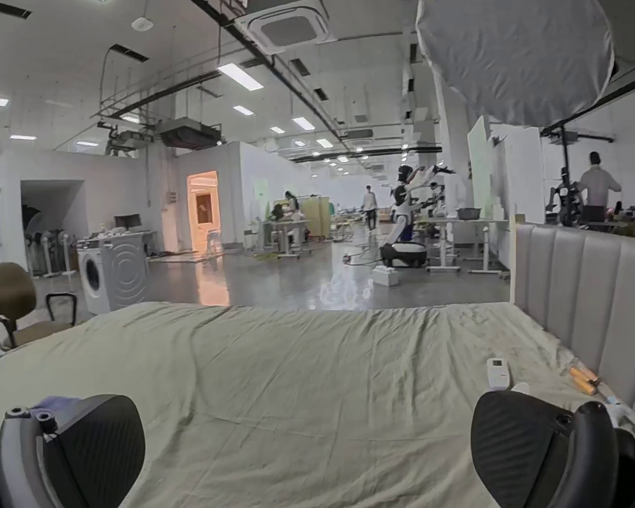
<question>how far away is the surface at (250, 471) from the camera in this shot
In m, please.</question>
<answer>0.412 m</answer>
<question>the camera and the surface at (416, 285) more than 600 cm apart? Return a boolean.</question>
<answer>False</answer>
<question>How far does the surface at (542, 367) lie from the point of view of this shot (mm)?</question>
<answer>590 mm</answer>
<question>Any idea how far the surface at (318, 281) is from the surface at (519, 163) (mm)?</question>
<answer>2889 mm</answer>
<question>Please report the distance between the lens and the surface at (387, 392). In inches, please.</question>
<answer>25.0 in</answer>
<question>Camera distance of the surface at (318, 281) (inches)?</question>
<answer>154.6 in</answer>
